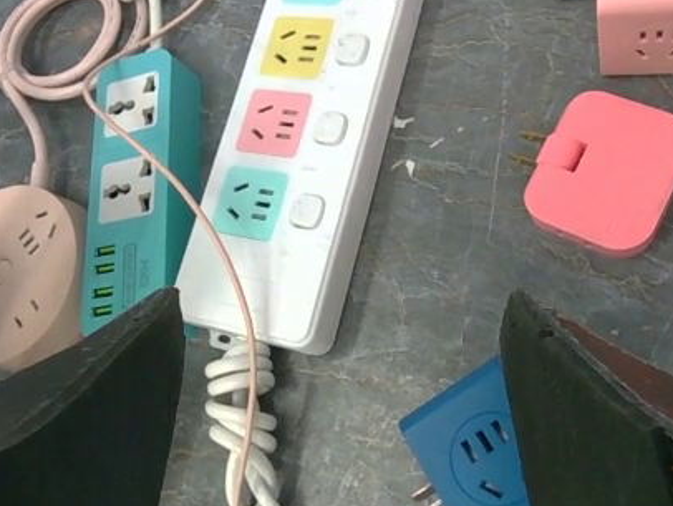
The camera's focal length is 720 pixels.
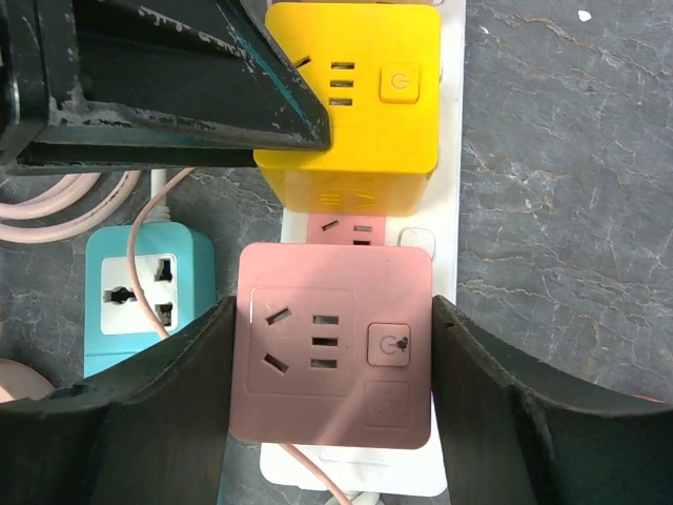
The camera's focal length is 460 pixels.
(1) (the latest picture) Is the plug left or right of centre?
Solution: left
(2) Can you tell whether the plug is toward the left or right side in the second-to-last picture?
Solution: right
